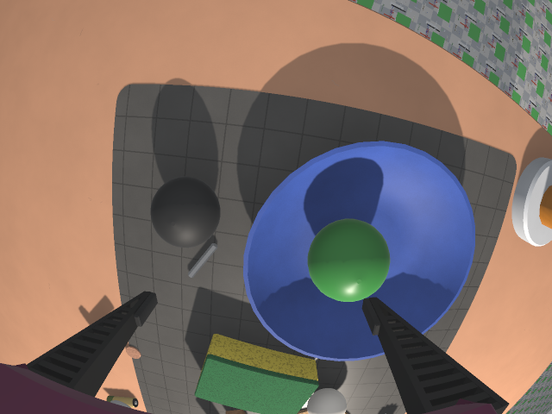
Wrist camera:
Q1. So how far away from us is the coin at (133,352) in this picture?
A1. approx. 10.1 inches

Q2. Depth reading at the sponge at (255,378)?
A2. approx. 8.5 inches

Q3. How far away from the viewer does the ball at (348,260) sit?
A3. approx. 6.2 inches

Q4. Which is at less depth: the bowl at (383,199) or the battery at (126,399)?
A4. the bowl

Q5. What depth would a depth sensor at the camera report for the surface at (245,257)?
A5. approx. 7.1 inches

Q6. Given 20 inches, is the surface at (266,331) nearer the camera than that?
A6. yes

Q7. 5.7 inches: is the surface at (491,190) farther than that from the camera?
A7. yes

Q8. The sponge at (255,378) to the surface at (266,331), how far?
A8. approx. 1.8 inches

